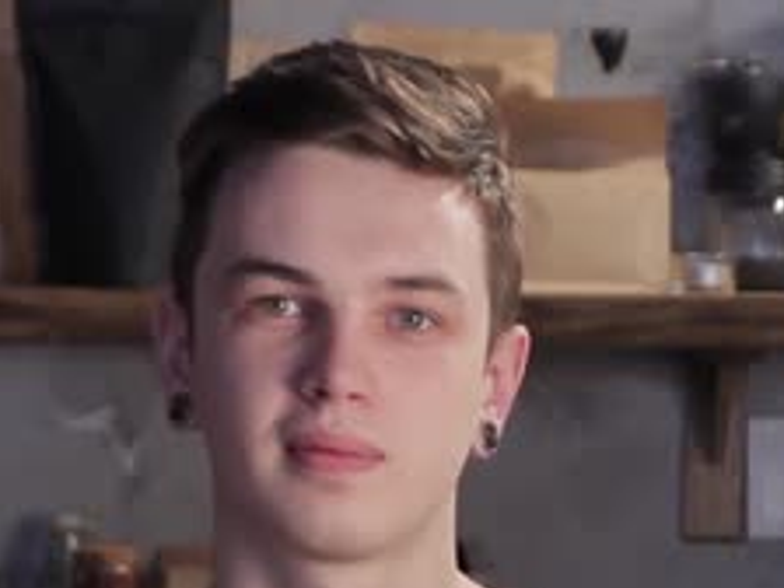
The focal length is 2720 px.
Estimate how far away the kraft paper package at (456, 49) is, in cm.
312.9
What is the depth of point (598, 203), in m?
3.018
